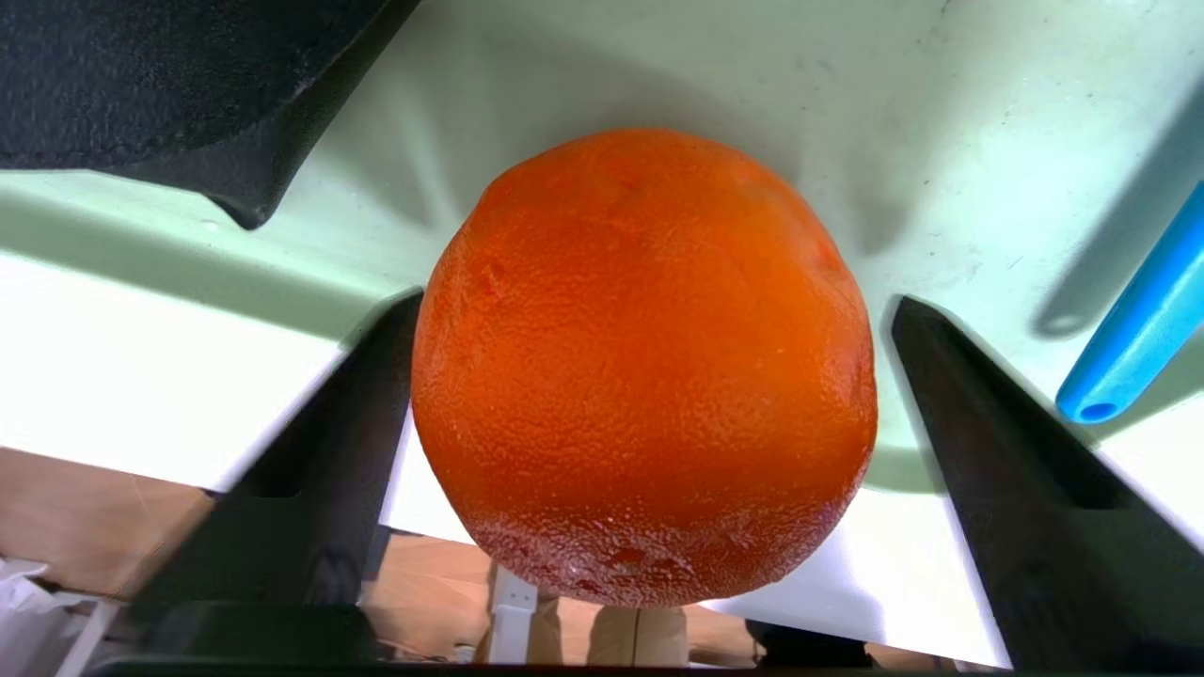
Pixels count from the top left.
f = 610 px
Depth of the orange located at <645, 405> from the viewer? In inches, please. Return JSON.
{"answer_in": 2.7}
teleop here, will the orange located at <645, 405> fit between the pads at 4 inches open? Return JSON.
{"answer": true}
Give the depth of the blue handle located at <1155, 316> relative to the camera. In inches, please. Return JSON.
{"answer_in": 4.6}
